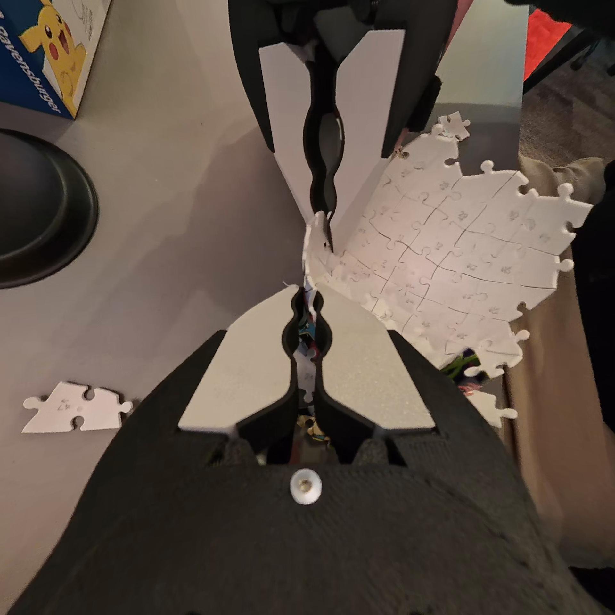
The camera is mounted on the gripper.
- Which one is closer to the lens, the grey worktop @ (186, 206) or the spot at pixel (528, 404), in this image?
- The grey worktop @ (186, 206).
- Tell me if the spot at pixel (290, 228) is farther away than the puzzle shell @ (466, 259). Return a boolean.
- True
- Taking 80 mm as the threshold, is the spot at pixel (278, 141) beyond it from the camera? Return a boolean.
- True
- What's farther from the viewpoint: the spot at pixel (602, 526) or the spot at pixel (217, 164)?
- The spot at pixel (602, 526).
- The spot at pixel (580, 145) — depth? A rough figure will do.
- 1514 mm.
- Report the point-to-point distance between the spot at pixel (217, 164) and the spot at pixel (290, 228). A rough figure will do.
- 65 mm.
